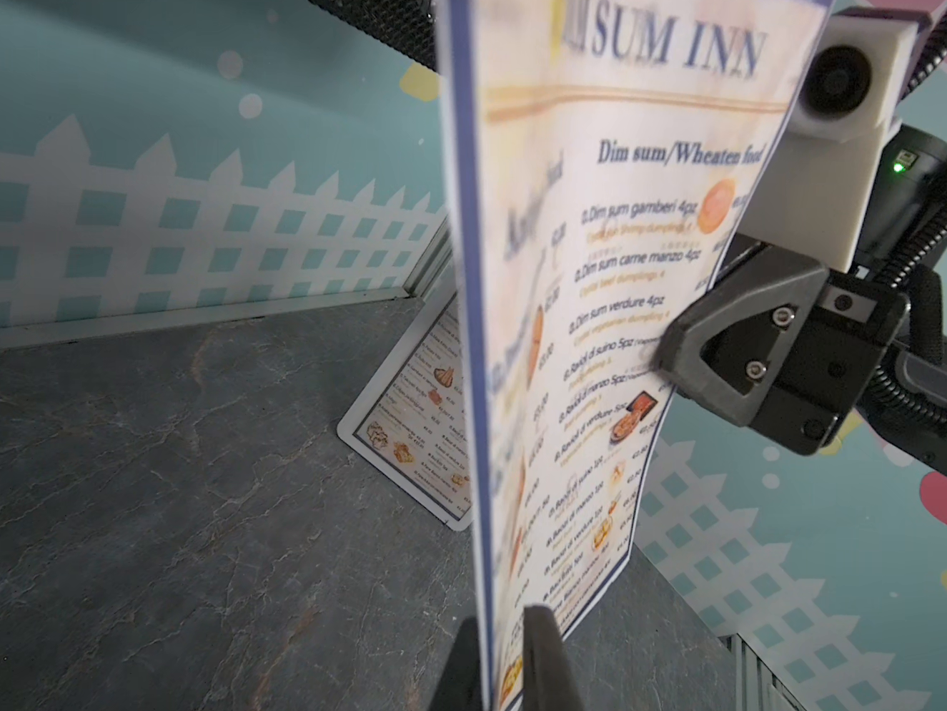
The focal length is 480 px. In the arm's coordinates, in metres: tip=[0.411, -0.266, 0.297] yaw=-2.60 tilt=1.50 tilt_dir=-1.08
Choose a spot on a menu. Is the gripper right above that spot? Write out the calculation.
Menu: at (624, 68)
Going straight down, the gripper lands: below the picture
Error right in the picture ≈ -0.035 m
Error up in the picture ≈ 0.049 m
Picture right, in the arm's axes = (cos(yaw), sin(yaw)) = (cos(-2.60), sin(-2.60)) = (-0.857, -0.516)
Picture up, in the arm's axes = (-sin(yaw), cos(yaw)) = (0.516, -0.857)
Move = error right × picture right + error up × picture up = -0.035 × (-0.857, -0.516) + 0.049 × (0.516, -0.857) = (0.055, -0.024) m
Target = tip + move = (0.411, -0.266) + (0.055, -0.024) = (0.466, -0.290) m
Distance to move = √(0.055² + (-0.024)²) = 0.060 m
Lined up (within 0.02 m)? 0.060 ≥ 0.02, so no
